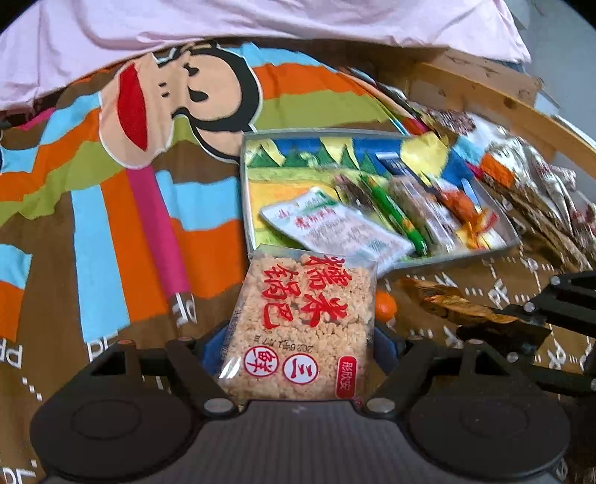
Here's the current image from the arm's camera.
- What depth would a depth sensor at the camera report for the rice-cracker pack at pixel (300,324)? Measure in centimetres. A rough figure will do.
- about 13 cm
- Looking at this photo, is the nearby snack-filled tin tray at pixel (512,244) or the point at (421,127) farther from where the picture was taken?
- the point at (421,127)
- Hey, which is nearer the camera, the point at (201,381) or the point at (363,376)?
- the point at (201,381)
